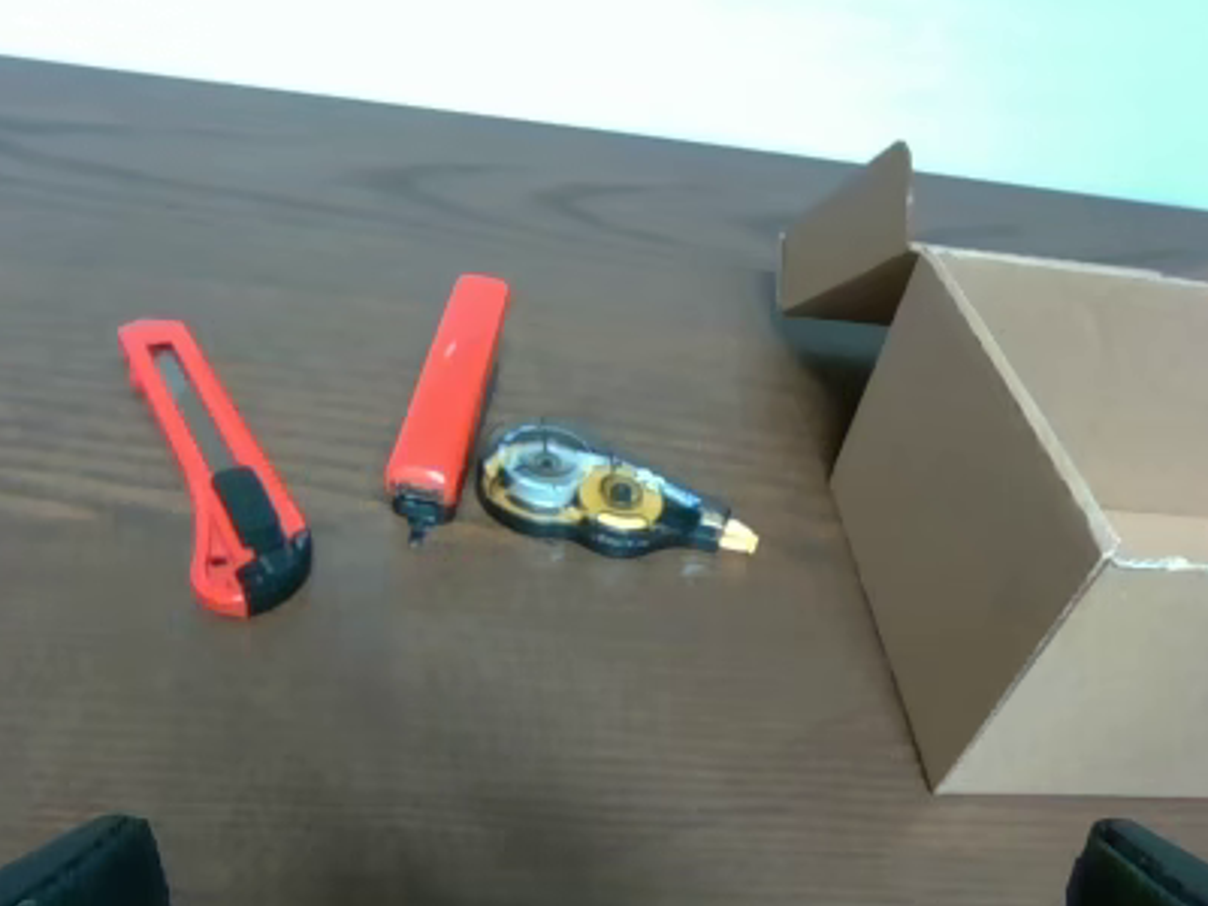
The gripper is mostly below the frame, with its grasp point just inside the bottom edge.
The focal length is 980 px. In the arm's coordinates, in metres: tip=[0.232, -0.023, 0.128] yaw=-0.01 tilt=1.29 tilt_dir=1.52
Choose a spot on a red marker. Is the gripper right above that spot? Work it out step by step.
Red marker: pixel (451, 394)
Where the gripper would land: below the image
Error right in the image ≈ -0.035 m
Error up in the image ≈ 0.216 m
Image right, in the arm's axes = (cos(yaw), sin(yaw)) = (cos(-0.01), sin(-0.01)) = (1.000, -0.010)
Image up, in the arm's axes = (-sin(yaw), cos(yaw)) = (0.010, 1.000)
Move = error right × image right + error up × image up = -0.035 × (1.000, -0.010) + 0.216 × (0.010, 1.000) = (-0.033, 0.216) m
Goal = tip + move = (0.232, -0.023) + (-0.033, 0.216) = (0.199, 0.193) m
Distance to move = √((-0.033)² + 0.216²) = 0.219 m
Lined up (within 0.02 m)? 0.219 ≥ 0.02, so no
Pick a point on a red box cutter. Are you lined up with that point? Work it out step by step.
Red box cutter: pixel (249, 523)
Where the gripper would land: below the image
Error right in the image ≈ -0.089 m
Error up in the image ≈ 0.167 m
Image right, in the arm's axes = (cos(yaw), sin(yaw)) = (cos(-0.01), sin(-0.01)) = (1.000, -0.010)
Image up, in the arm's axes = (-sin(yaw), cos(yaw)) = (0.010, 1.000)
Move = error right × image right + error up × image up = -0.089 × (1.000, -0.010) + 0.167 × (0.010, 1.000) = (-0.087, 0.168) m
Goal = tip + move = (0.232, -0.023) + (-0.087, 0.168) = (0.145, 0.145) m
Distance to move = √((-0.087)² + 0.168²) = 0.189 m
Lined up (within 0.02 m)? 0.189 ≥ 0.02, so no
